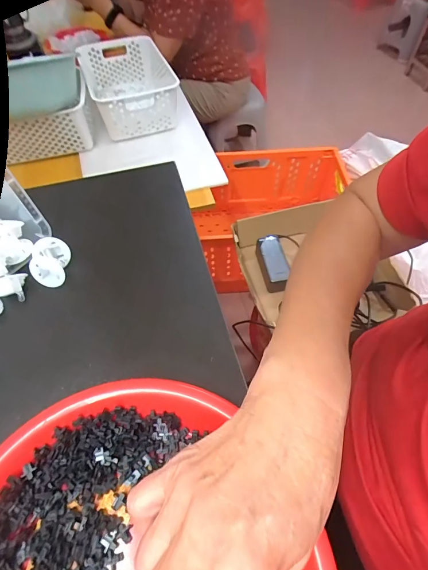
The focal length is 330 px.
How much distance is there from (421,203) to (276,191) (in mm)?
1159

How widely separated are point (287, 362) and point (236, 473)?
0.212 ft

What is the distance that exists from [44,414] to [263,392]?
15.5 cm

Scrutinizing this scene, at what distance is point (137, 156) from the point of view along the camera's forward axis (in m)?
0.811

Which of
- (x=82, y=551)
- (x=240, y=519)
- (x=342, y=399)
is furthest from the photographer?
(x=82, y=551)

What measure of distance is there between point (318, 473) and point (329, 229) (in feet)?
0.571

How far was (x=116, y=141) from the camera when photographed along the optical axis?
0.837 metres

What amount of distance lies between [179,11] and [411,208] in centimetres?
100.8

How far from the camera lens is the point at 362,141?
1460 mm

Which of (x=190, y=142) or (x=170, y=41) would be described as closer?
(x=190, y=142)

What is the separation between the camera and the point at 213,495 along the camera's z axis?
148mm

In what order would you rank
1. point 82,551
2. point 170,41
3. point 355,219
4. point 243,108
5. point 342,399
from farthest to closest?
point 243,108, point 170,41, point 355,219, point 82,551, point 342,399

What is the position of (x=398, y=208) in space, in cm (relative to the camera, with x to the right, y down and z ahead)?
(13.9, -5.8, 25.2)

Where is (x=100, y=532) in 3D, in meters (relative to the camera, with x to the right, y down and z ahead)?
(-0.072, 0.156, 0.209)

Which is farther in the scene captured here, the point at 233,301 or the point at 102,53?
the point at 233,301

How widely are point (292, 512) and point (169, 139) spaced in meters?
0.805

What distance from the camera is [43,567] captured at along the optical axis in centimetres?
20.0

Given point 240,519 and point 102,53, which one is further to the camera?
point 102,53

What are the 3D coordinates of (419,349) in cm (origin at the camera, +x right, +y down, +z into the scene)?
(17.5, 5.5, 28.4)

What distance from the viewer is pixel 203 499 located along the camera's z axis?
148 millimetres

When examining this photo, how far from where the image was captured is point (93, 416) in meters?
0.239

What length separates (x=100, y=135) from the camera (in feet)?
2.719

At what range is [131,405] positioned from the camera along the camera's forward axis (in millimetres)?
243
